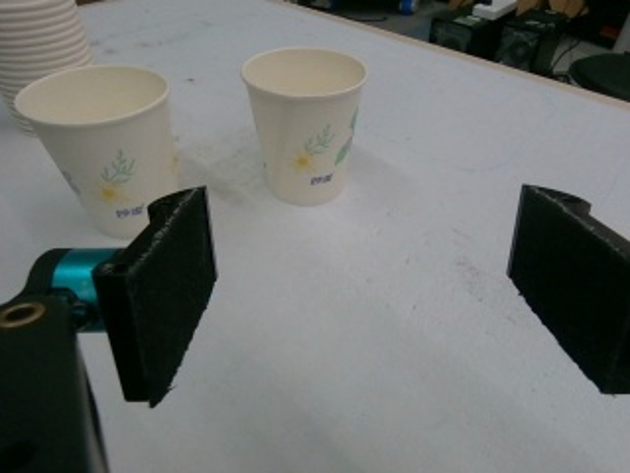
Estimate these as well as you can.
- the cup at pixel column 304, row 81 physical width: 56 mm
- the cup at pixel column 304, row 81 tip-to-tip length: 99 mm
